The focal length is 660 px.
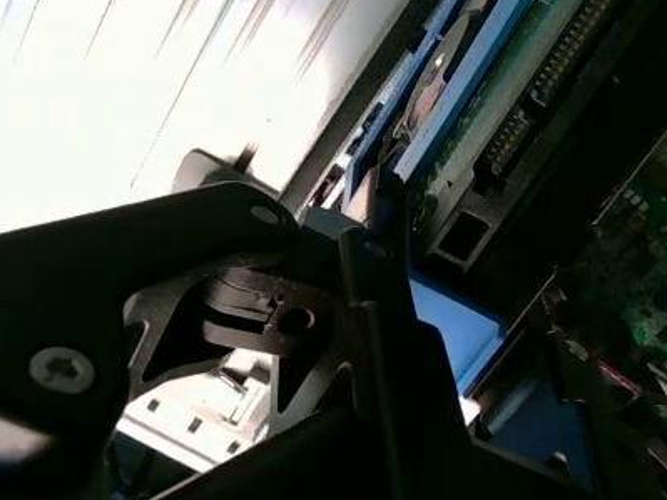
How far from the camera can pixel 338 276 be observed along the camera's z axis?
11.1cm

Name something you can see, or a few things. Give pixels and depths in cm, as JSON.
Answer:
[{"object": "disk", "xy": [515, 87], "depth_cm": 12.5}]

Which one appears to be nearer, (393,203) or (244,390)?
(393,203)

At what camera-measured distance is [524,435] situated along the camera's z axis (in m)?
0.11

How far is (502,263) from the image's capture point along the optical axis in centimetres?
12.9

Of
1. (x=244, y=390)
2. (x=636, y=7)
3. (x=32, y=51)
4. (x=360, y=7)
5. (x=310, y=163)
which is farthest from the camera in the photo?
(x=244, y=390)

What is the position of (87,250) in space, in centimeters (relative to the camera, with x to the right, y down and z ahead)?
(-3.1, 0.0, 8.8)

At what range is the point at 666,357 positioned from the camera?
1.567ft

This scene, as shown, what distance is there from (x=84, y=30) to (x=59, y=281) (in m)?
0.42

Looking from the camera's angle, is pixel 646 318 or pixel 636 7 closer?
pixel 636 7

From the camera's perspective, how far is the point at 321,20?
42.8 centimetres

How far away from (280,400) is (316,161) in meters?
0.19

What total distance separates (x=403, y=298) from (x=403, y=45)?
18.4 cm

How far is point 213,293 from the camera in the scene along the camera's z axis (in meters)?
0.11

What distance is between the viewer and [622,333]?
0.40 metres

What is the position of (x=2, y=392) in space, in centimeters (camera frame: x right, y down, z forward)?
(-3.2, 1.4, 6.7)

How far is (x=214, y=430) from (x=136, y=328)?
1.708ft

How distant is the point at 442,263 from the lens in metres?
0.13
